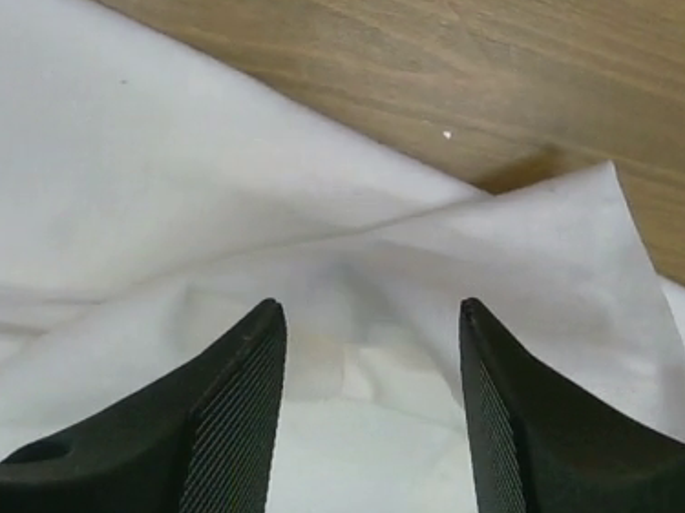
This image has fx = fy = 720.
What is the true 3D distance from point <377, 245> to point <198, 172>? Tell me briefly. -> It's about 2.2 in.
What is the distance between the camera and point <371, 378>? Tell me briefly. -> Roughly 9.3 in.
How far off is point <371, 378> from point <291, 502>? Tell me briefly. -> Best guess: 2.0 in.
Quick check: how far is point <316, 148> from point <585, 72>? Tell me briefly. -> Roughly 3.5 in.
